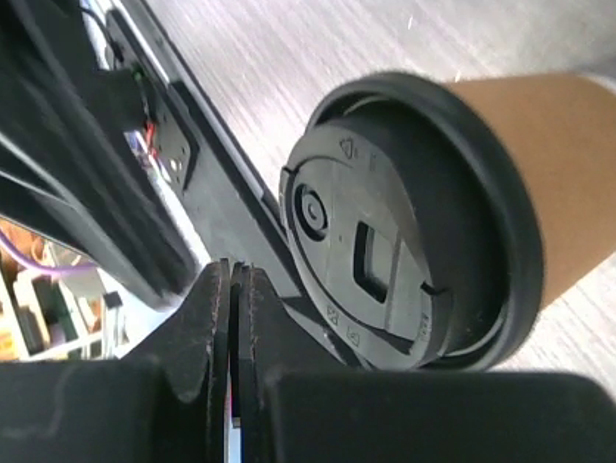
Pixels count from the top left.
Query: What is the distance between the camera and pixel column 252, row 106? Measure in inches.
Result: 15.5 in
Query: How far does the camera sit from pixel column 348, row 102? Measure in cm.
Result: 16.0 cm
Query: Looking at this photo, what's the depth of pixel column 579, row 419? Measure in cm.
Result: 3.5 cm
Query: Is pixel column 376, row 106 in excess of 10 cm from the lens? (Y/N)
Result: Y
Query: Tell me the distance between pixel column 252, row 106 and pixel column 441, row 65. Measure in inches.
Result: 6.8 in
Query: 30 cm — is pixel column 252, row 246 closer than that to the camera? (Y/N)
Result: N
